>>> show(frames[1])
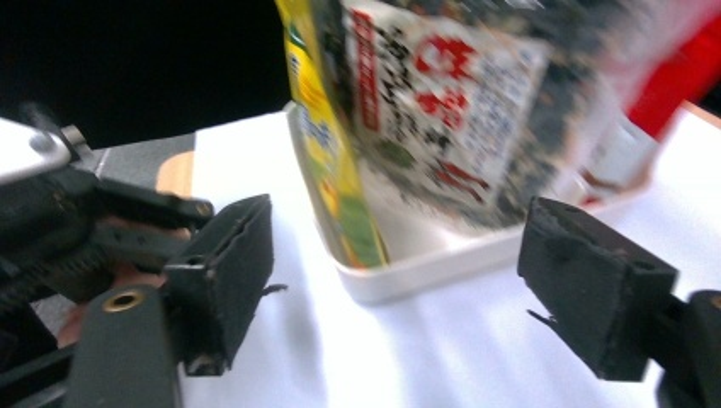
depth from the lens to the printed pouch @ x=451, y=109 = 7.4 inches
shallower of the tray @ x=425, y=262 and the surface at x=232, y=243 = the surface at x=232, y=243
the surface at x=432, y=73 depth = 7.0 inches
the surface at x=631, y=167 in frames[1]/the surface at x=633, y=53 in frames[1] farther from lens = the surface at x=631, y=167 in frames[1]
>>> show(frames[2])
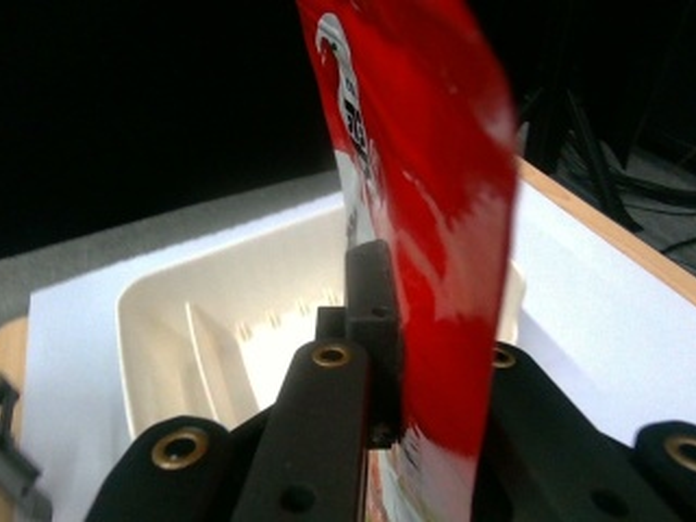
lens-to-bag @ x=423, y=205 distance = 2.4 inches
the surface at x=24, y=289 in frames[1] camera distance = 6.2 inches
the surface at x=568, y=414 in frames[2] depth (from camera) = 2.4 inches
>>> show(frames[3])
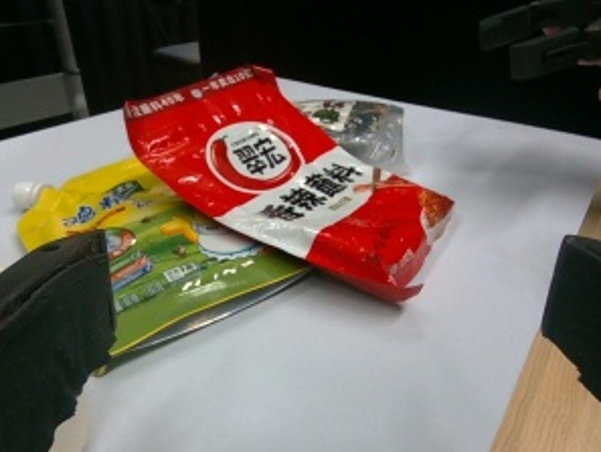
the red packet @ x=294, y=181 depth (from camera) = 12.5 inches
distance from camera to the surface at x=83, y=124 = 19.3 inches
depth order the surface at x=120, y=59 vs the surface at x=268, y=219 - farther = the surface at x=120, y=59
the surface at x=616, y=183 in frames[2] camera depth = 53.6 inches
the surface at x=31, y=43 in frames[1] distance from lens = 38.6 inches
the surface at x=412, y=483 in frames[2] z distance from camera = 3.3 inches
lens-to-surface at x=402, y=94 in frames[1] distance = 7.8 inches
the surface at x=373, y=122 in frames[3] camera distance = 16.2 inches
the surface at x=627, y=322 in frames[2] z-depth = 14.1 inches
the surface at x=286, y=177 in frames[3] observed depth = 12.5 inches
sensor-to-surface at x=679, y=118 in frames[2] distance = 50.4 inches
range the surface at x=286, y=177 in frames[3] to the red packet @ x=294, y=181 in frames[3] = 0.3 inches
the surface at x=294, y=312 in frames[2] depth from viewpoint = 15.2 inches
